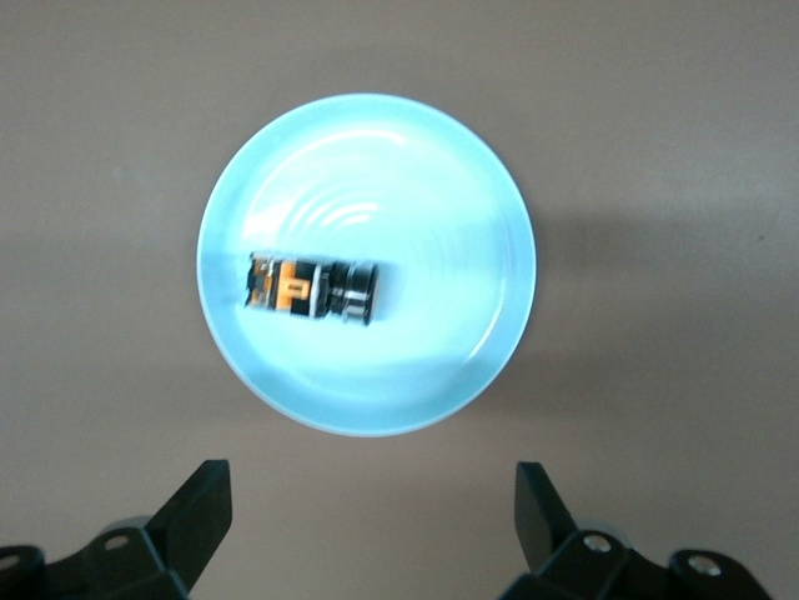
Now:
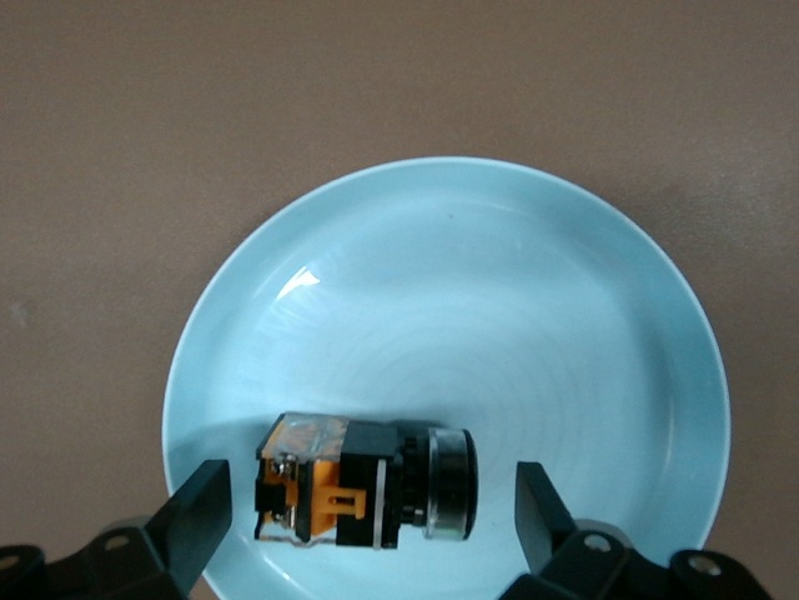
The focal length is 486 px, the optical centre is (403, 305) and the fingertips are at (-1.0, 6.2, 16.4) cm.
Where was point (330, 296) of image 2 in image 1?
[303, 179]
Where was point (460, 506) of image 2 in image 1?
[362, 300]
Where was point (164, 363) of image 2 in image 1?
[202, 209]
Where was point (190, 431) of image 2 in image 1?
[215, 252]
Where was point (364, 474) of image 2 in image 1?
[308, 272]
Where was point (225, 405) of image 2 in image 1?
[236, 240]
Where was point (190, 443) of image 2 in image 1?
[214, 258]
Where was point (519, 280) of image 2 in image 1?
[421, 177]
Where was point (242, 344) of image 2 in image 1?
[249, 204]
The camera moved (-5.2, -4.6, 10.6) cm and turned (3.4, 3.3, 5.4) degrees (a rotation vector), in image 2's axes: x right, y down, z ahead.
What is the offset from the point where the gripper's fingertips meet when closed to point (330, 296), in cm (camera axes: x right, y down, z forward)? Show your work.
Same point in image 1: (303, 179)
Lens distortion: small
Corrected for the turn = (303, 179) rotated by (-3.4, -3.3, -5.4) degrees = (265, 219)
Parallax in y = 219 − 296 = -77 px
Pixels from centre = 219 − 305 = -86 px
Depth = (focal length × move down − pixels from centre × move ahead) ÷ parallax = (486 × (-4.6) − (-86) × 10.6) ÷ (-77) = (-2235.6 − (-911.6)) ÷ (-77) = -1324 ÷ (-77) = 17.2 cm
Right of the camera = (x − centre x) × depth ÷ focal length = (330 − 403) × 17.2 ÷ 486 = -2.6 cm
Down from the camera = (y − centre y) × depth ÷ focal length = (296 − 305) × 17.2 ÷ 486 = -0.3 cm
Offset = (right, down, depth) − fingertips = (-2.6, -0.3, 17.2) − (-1.0, 6.2, 16.4) = (-1.6, -6.5, 0.8) cm
Is that point where the fingertips would close? no
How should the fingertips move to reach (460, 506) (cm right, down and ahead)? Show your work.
Same point in image 1: (362, 300)
Lens distortion: small
Corrected for the turn = (362, 300) rotated by (-3.4, -3.3, -5.4) degrees = (335, 334)
Parallax in y = 334 − 506 = -172 px
Pixels from centre = 334 − 305 = 29 px
Depth = (focal length × move down − pixels from centre × move ahead) ÷ parallax = (486 × (-4.6) − 29 × 10.6) ÷ (-172) = (-2235.6 − 307.4) ÷ (-172) = -2543 ÷ (-172) = 14.8 cm
Right of the camera = (x − centre x) × depth ÷ focal length = (460 − 403) × 14.8 ÷ 486 = 1.7 cm
Down from the camera = (y − centre y) × depth ÷ focal length = (506 − 305) × 14.8 ÷ 486 = 6.1 cm
Offset = (right, down, depth) − fingertips = (1.7, 6.1, 14.8) − (-1.0, 6.2, 16.4) = (2.7, -0.1, -1.6) cm
Is that point where the fingertips would close? maybe
